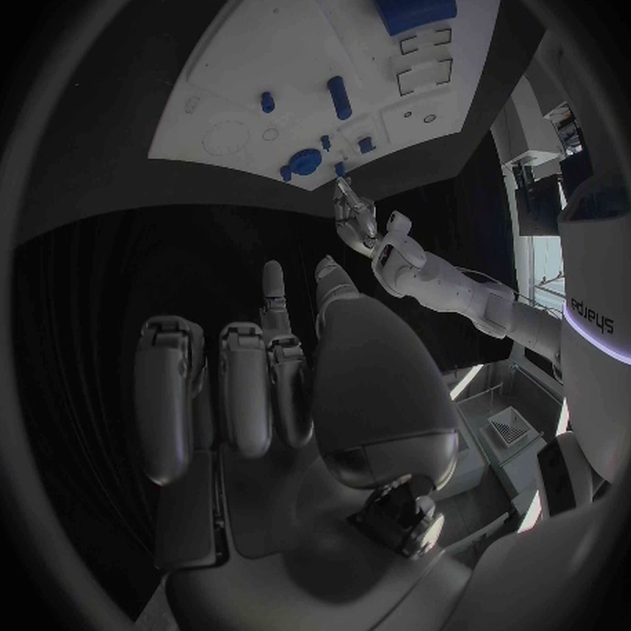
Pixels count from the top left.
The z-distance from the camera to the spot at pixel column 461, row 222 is one hundred one centimetres.
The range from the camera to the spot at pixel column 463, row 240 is one hundred three centimetres.
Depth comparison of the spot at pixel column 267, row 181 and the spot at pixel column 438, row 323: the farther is the spot at pixel column 438, row 323.
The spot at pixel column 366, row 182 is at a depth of fifty centimetres.
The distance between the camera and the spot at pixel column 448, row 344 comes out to one hundred eighteen centimetres.
